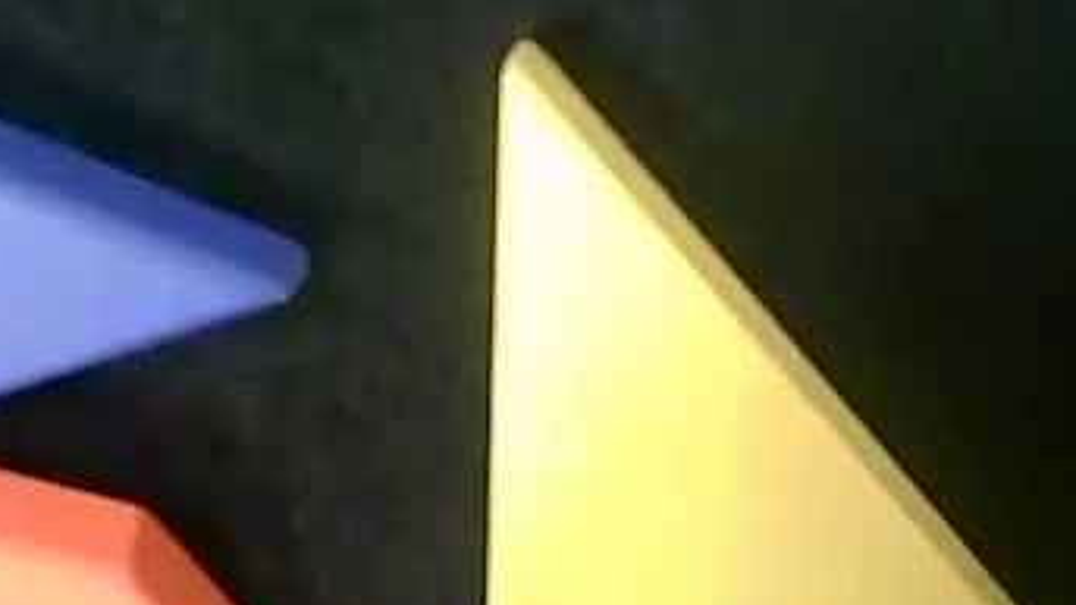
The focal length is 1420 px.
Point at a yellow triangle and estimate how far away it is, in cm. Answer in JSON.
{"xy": [701, 594], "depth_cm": 11.5}
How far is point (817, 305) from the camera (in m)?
0.109
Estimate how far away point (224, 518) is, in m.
0.120
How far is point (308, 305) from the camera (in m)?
0.109
